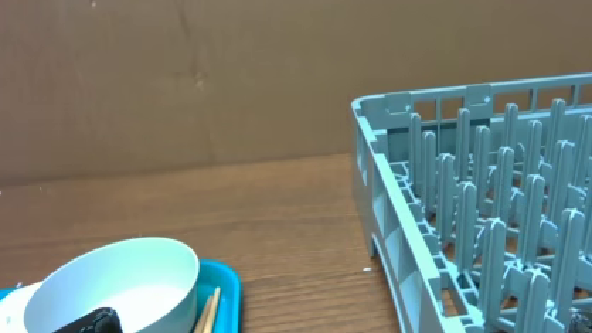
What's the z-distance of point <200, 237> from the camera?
0.487 m
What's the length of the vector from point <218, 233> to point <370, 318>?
0.203 m
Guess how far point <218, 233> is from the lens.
0.491 m
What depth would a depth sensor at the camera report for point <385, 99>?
0.506 m
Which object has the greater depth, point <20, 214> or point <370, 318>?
point <20, 214>
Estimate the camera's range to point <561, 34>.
0.549 m
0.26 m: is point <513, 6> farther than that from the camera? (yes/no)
yes
